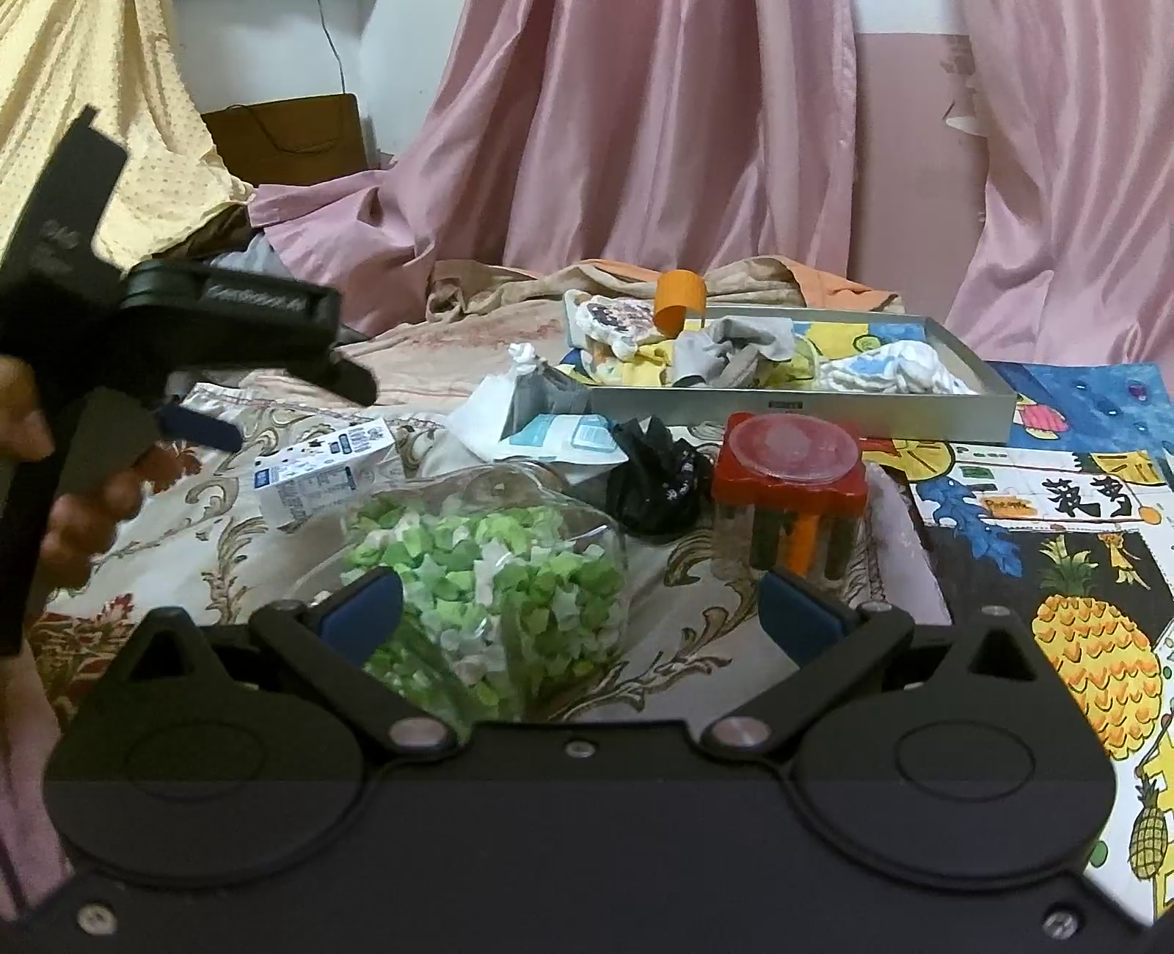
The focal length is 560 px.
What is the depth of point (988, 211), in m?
0.465
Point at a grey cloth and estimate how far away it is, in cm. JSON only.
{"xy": [734, 348], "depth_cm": 38.0}
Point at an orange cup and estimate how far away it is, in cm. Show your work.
Pixel: (678, 296)
Edges: (654, 302), (706, 306)
Size in pixels = √((706 − 654)² + (306 − 302)²) = 52 px
Real size ≈ 4.1 cm
Depth = focal length × real size ÷ size in pixels = 560 × 4.1 ÷ 52 = 44.2 cm
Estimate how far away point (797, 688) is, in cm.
6.9
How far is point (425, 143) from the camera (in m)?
0.616
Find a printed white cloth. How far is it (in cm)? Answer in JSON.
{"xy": [613, 323], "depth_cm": 40.7}
